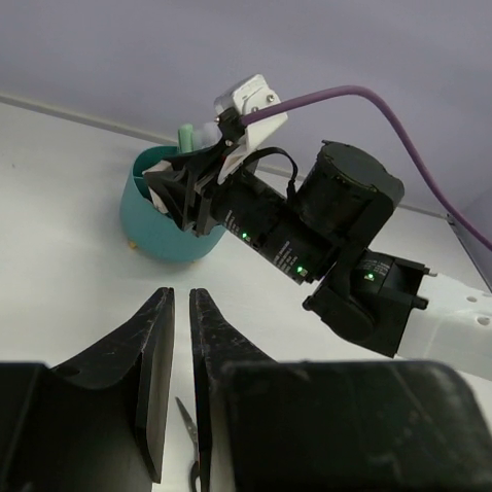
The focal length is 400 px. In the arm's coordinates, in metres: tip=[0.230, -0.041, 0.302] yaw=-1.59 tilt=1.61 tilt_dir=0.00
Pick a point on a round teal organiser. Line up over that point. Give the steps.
Round teal organiser: at (148, 229)
Going straight down, the gripper lands at: (74, 473)
Offset right in the image ≈ 0.031 m
Offset up in the image ≈ 0.259 m
Image right, in the arm's axes = (cos(yaw), sin(yaw)) = (cos(-1.59), sin(-1.59)) = (-0.019, -1.000)
Image up, in the arm's axes = (-sin(yaw), cos(yaw)) = (1.000, -0.019)
Move = offset right × image right + offset up × image up = 0.031 × (-0.019, -1.000) + 0.259 × (1.000, -0.019) = (0.258, -0.036) m
Target = tip + move = (0.230, -0.041) + (0.258, -0.036) = (0.488, -0.077) m
Length of the move = √(0.258² + (-0.036)²) = 0.260 m
Lined up before the move (within 0.02 m)? 0.260 ≥ 0.02, so no
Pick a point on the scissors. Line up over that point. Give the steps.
Scissors: at (185, 414)
Going straight down, the gripper lands at: (74, 473)
Offset right in the image ≈ 0.105 m
Offset up in the image ≈ 0.066 m
Image right, in the arm's axes = (cos(yaw), sin(yaw)) = (cos(-1.59), sin(-1.59)) = (-0.019, -1.000)
Image up, in the arm's axes = (-sin(yaw), cos(yaw)) = (1.000, -0.019)
Move = offset right × image right + offset up × image up = 0.105 × (-0.019, -1.000) + 0.066 × (1.000, -0.019) = (0.064, -0.106) m
Target = tip + move = (0.230, -0.041) + (0.064, -0.106) = (0.294, -0.147) m
Length of the move = √(0.064² + (-0.106)²) = 0.124 m
Lined up before the move (within 0.02 m)? 0.124 ≥ 0.02, so no
